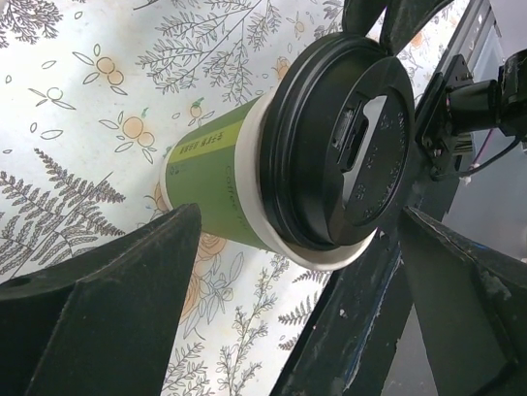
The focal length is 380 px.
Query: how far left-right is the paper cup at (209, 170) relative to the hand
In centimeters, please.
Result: It's 4.0 centimeters left.
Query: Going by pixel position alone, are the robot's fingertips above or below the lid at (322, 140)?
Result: In the picture, the robot's fingertips are below the lid at (322, 140).
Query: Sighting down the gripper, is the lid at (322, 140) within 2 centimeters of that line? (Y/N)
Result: N
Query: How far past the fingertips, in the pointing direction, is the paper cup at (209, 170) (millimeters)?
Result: Roughly 25 millimeters.
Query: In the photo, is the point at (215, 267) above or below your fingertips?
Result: In the photo, the point at (215, 267) is below the fingertips.
